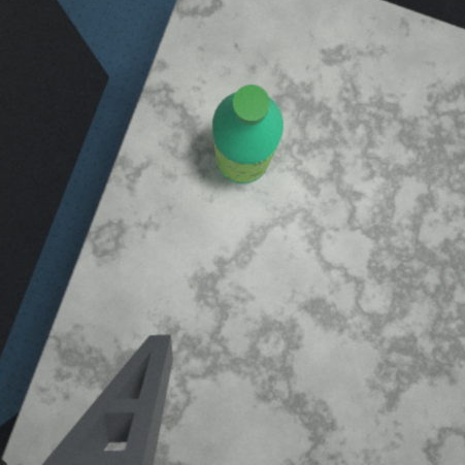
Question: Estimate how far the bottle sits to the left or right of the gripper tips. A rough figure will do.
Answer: Left by 10 mm

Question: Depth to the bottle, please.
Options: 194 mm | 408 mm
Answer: 408 mm

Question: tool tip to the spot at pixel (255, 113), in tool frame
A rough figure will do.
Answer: Left by 4 mm, up by 9 mm, forward by 291 mm

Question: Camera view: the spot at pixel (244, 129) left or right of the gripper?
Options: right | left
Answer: left

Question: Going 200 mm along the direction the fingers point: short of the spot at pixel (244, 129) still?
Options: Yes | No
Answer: Yes

